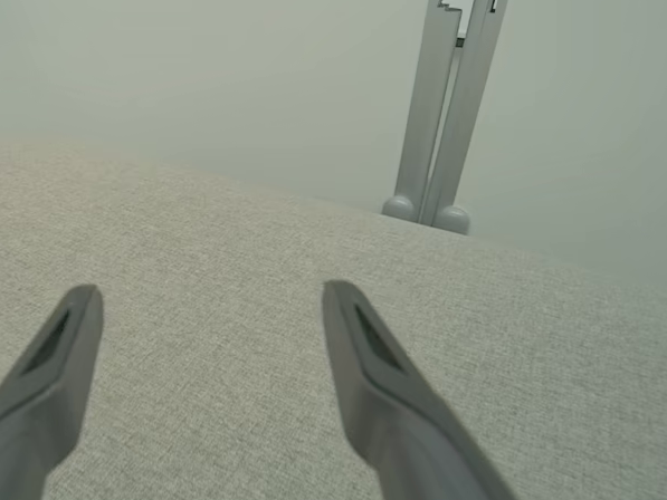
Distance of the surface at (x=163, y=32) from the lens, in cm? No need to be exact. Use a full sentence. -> The distance from the camera to the surface at (x=163, y=32) is 76 centimetres.
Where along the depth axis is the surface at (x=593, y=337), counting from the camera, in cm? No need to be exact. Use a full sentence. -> The distance between the lens and the surface at (x=593, y=337) is 32 centimetres.
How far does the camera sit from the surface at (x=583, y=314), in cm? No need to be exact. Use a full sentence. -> The distance from the camera to the surface at (x=583, y=314) is 35 centimetres.
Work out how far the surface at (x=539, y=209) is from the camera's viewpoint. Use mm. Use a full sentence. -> Along the camera's viewing axis, the surface at (x=539, y=209) is 723 millimetres out.
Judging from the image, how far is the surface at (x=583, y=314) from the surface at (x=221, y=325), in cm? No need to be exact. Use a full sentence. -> From the surface at (x=583, y=314) to the surface at (x=221, y=325) it is 20 centimetres.
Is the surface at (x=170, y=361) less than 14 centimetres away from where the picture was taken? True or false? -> False
